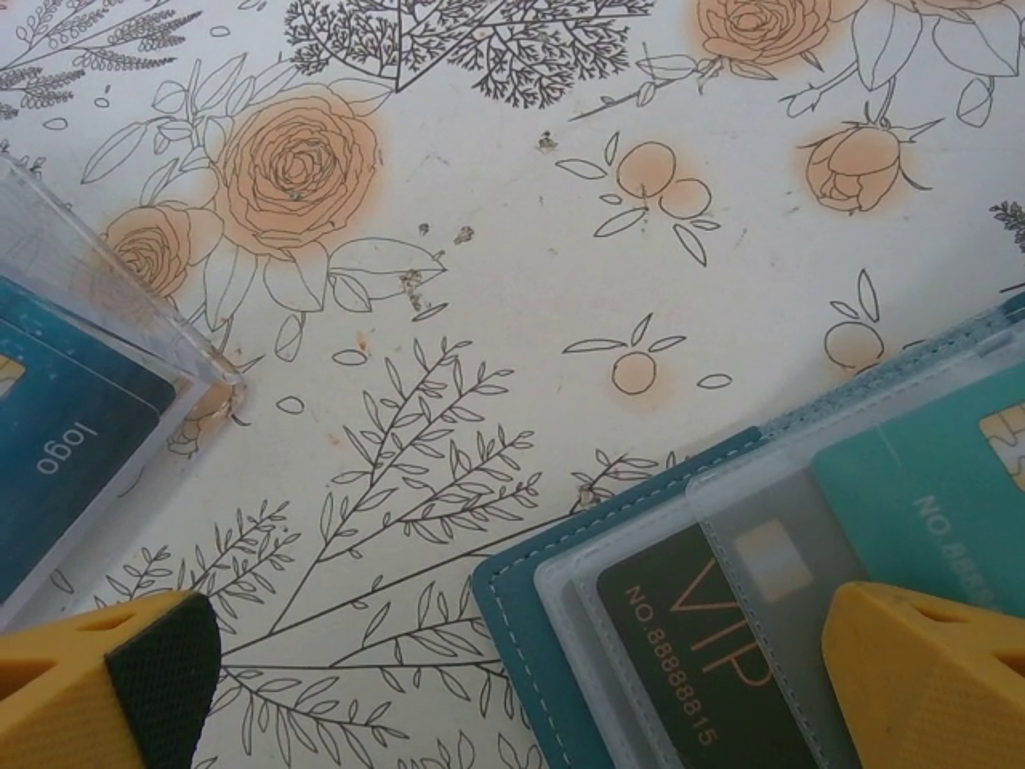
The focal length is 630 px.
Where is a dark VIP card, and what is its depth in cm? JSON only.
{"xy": [689, 627], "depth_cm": 9.9}
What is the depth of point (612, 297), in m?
0.123
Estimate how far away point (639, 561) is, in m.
0.102
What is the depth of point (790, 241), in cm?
11.9
